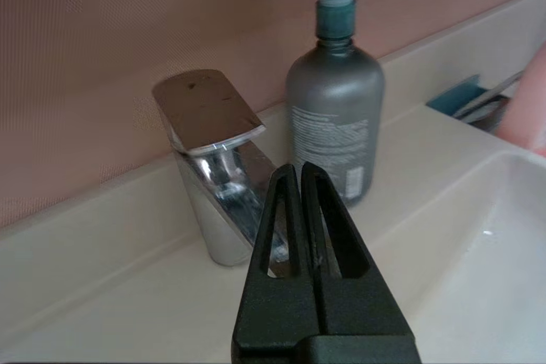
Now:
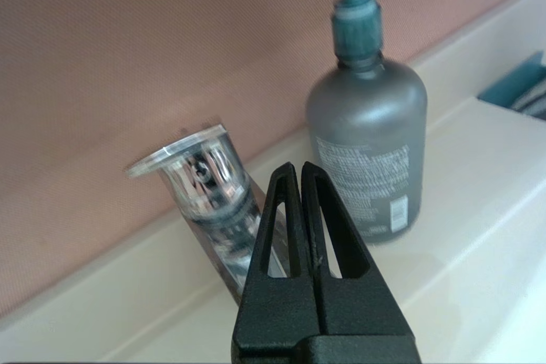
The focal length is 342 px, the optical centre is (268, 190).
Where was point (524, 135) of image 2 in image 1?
[459, 136]
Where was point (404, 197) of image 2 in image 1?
[360, 168]
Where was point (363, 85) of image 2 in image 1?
[336, 64]
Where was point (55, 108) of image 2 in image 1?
[70, 45]
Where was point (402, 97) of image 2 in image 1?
[365, 78]
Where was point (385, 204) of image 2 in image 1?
[344, 172]
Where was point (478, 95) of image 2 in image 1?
[427, 103]
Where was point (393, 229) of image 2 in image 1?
[348, 196]
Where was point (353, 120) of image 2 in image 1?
[325, 91]
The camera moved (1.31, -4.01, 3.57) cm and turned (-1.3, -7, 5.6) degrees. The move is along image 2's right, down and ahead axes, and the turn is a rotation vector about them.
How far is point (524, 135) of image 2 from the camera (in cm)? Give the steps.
Match in image 1: (459, 136)
Lens distortion: small
With the camera's turn undone = (459, 136) rotated by (1.3, 7, -5.6) degrees = (512, 101)
Disparity in y = 101 − 135 = -34 px
Pixels from centre = 101 − 190 = -89 px
Depth = (focal length × move down − pixels from centre × move ahead) / disparity = (342 × (-4.01) − (-89) × 3.57) / (-34) = (-1371.42 − (-317.73)) / (-34) = -1053.69 / (-34) = 31.0 cm
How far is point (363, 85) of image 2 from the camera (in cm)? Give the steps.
Match in image 1: (336, 64)
Lens distortion: small
With the camera's turn undone = (336, 64) rotated by (1.3, 7, -5.6) degrees = (368, 43)
Disparity in y = 43 − 85 = -42 px
Pixels from centre = 43 − 190 = -147 px
Depth = (focal length × move down − pixels from centre × move ahead) / disparity = (342 × (-4.01) − (-147) × 3.57) / (-42) = (-1371.42 − (-524.79)) / (-42) = -846.63 / (-42) = 20.2 cm
